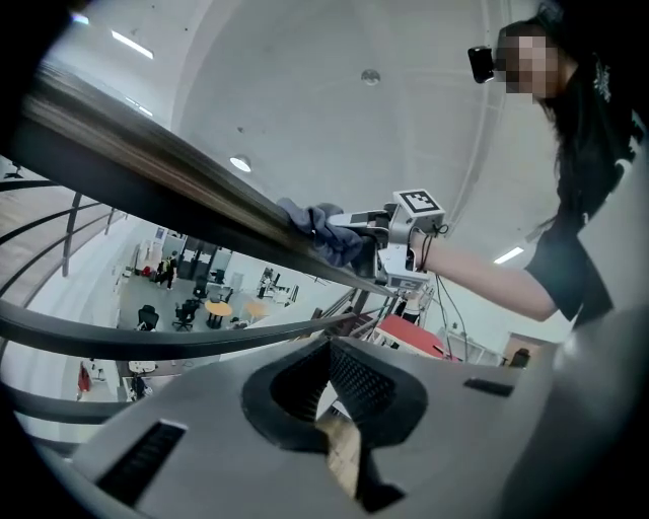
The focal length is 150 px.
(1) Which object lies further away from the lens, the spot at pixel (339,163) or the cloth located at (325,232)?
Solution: the spot at pixel (339,163)
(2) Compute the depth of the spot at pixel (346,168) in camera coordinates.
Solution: 13.0 feet
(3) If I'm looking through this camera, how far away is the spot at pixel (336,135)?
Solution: 9.7 feet
